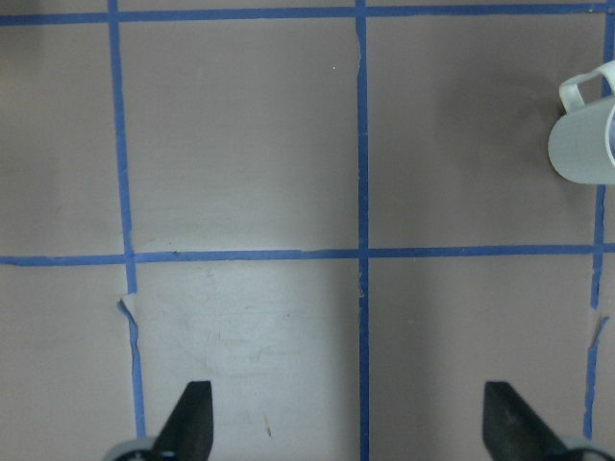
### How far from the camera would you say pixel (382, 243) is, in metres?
about 0.455 metres

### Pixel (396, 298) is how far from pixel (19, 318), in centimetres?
about 39.3 centimetres

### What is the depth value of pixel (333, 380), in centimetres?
about 47.0 centimetres

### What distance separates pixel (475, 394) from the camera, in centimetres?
about 47.1 centimetres

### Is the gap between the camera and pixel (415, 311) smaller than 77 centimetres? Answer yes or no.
yes

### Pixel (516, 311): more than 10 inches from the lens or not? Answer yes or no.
yes

